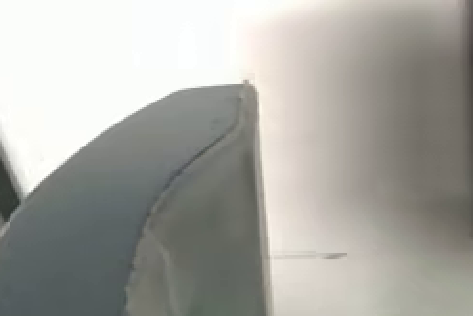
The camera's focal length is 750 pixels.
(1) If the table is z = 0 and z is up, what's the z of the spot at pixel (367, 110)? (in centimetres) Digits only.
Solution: 0.0
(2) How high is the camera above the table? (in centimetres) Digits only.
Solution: 22.0
